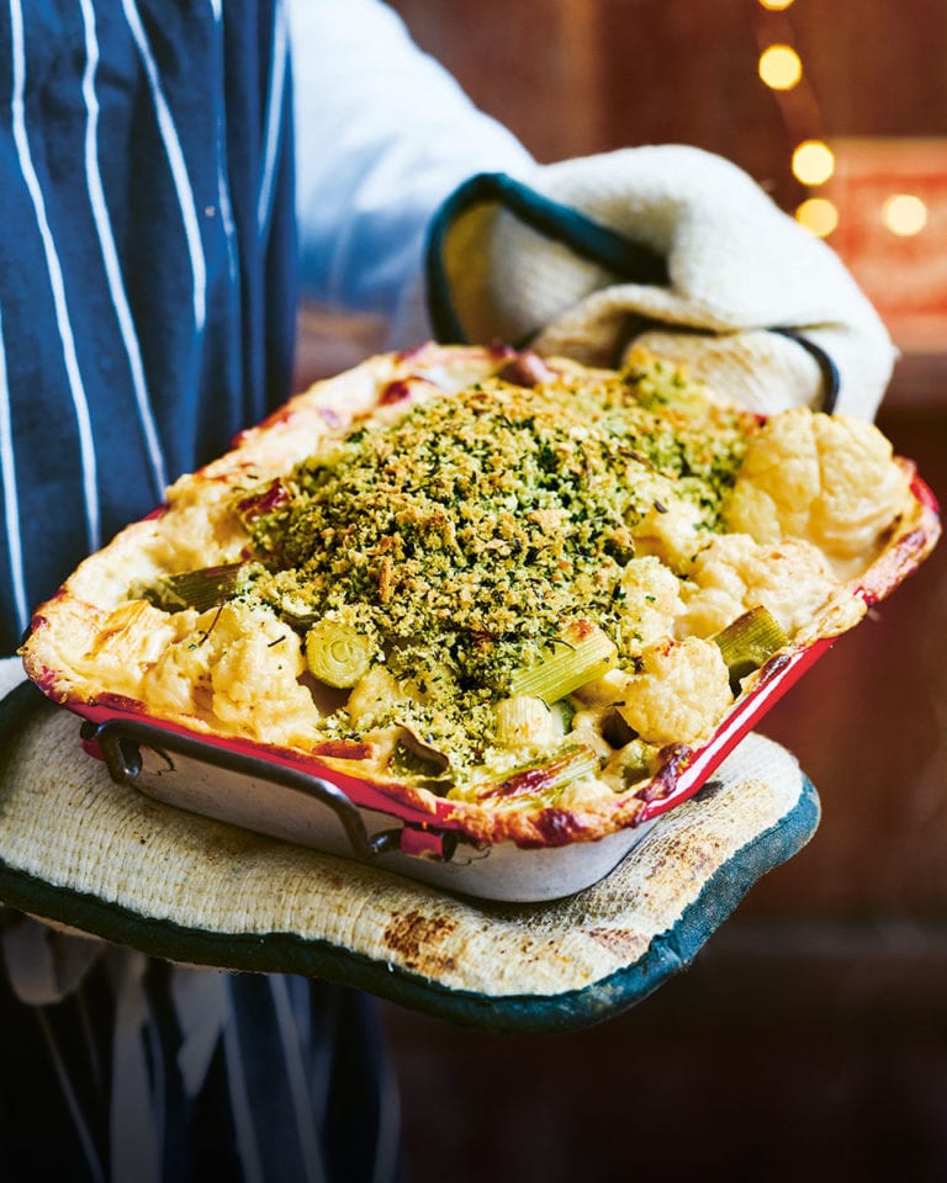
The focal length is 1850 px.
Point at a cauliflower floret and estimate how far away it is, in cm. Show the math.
Location: (819, 486)
Endpoints: (740, 471), (908, 503)
Size in pixels = sqrt((908 - 740)**2 + (503 - 471)**2) = 171 px
True size ~ 5.8 cm
Depth = focal length * true size / size in pixels = 1850 * 5.8 / 171 = 62.7 cm
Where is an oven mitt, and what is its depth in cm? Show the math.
Location: (656, 277)
Endpoints: (434, 222), (889, 340)
Size in pixels = sqrt((889 - 434)**2 + (340 - 222)**2) = 470 px
True size ~ 19.0 cm
Depth = focal length * true size / size in pixels = 1850 * 19.0 / 470 = 74.8 cm
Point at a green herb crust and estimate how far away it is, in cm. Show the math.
Location: (486, 529)
Endpoints: (286, 617), (745, 414)
Size in pixels = sqrt((745 - 286)**2 + (617 - 414)**2) = 502 px
True size ~ 16.1 cm
Depth = focal length * true size / size in pixels = 1850 * 16.1 / 502 = 59.3 cm
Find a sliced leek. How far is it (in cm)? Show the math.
Location: (549, 775)
Endpoints: (488, 795), (597, 758)
Size in pixels = sqrt((597 - 488)**2 + (795 - 758)**2) = 115 px
True size ~ 3.3 cm
Depth = focal length * true size / size in pixels = 1850 * 3.3 / 115 = 53.1 cm
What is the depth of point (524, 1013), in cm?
51.5
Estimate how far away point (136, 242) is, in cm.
70.6
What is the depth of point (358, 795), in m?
0.52
